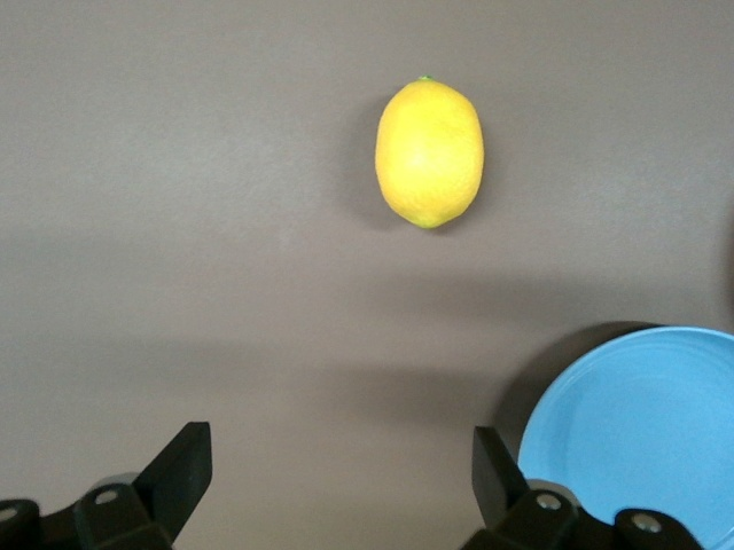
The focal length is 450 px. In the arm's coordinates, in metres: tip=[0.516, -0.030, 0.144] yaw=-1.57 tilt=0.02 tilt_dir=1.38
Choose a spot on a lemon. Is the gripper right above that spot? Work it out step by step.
Lemon: pixel (429, 149)
Where the gripper would land: (360, 351)
Error right in the picture ≈ 0.041 m
Error up in the picture ≈ 0.123 m
Picture right, in the arm's axes = (cos(yaw), sin(yaw)) = (cos(-1.57), sin(-1.57)) = (0.001, -1.000)
Picture up, in the arm's axes = (-sin(yaw), cos(yaw)) = (1.000, 0.001)
Move = error right × picture right + error up × picture up = 0.041 × (0.001, -1.000) + 0.123 × (1.000, 0.001) = (0.123, -0.041) m
Goal = tip + move = (0.516, -0.030) + (0.123, -0.041) = (0.639, -0.071) m
Distance to move = √(0.123² + (-0.041)²) = 0.130 m
Lined up (within 0.02 m)? 0.130 ≥ 0.02, so no
